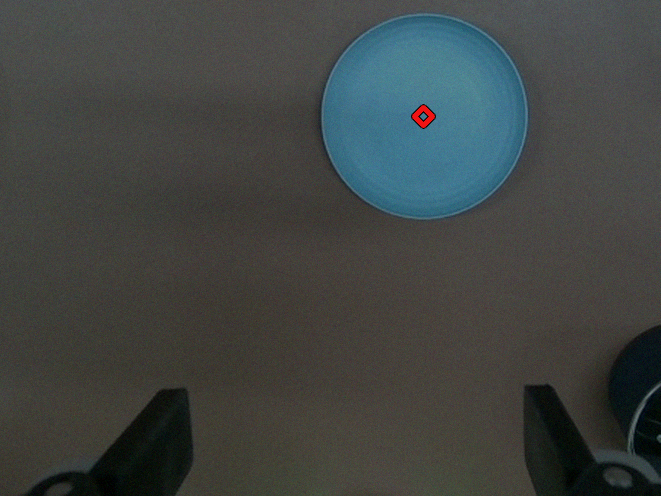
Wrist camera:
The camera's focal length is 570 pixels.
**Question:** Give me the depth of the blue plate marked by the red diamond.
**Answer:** 22.2 in

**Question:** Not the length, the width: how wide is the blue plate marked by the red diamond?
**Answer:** 8.0 in

